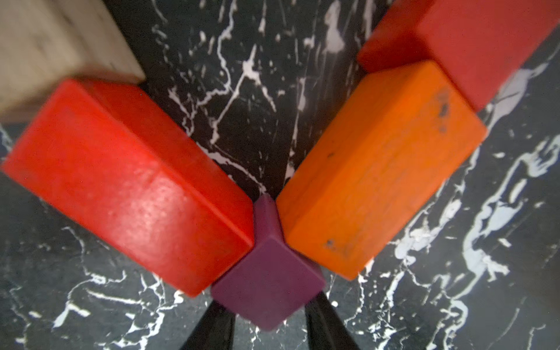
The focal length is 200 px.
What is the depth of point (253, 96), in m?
0.074
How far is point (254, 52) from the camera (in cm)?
7.0
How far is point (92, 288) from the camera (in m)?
0.094
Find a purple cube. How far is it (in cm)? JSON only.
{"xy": [269, 282], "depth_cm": 6.4}
